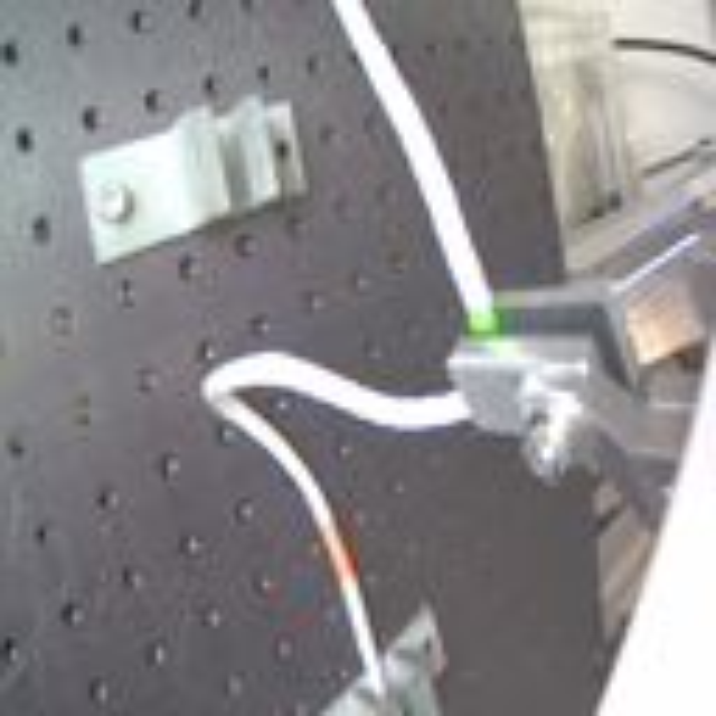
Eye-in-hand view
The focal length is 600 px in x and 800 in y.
Input: Tell me how far into the scene the spot at (416, 461) sits, measured from the camera.
Output: 28cm.
Input: Any idea how far the spot at (623, 567) is from the spot at (170, 131)?
Output: 41cm.
Input: Work out how far the spot at (657, 137) is from the camera's viewpoint.
Output: 82cm.
Input: I'm trying to tell which is farther from the camera, the spot at (383, 478) or the spot at (170, 131).
Output: The spot at (383, 478).
Input: The spot at (349, 355) is how far from the spot at (657, 137)?
Output: 78cm.
Input: From the camera's point of view, which is nearer: the spot at (623, 567) or the spot at (349, 355)?
Output: The spot at (349, 355).
